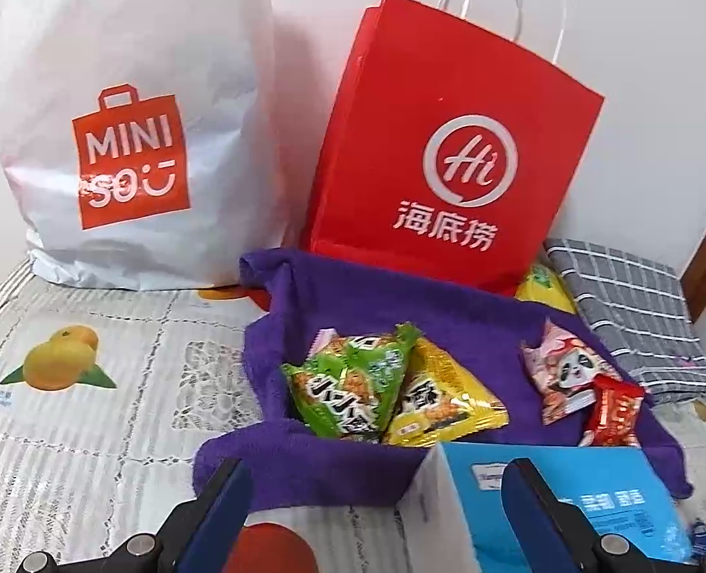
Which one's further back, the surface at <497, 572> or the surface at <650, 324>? I'd go with the surface at <650, 324>.
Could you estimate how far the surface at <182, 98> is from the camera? Depth: 23.1 centimetres.
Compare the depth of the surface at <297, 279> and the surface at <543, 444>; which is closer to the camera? The nearer one is the surface at <543, 444>.
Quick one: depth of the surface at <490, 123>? Around 30.7 centimetres.
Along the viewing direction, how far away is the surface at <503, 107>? Somewhere near 30.0 centimetres.
